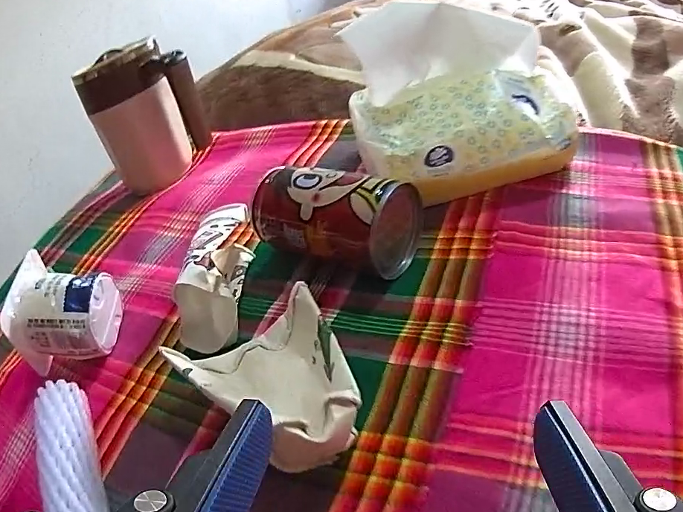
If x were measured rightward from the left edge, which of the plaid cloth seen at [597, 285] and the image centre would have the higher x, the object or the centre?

The object

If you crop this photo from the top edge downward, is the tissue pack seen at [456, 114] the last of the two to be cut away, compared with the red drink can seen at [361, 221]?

No

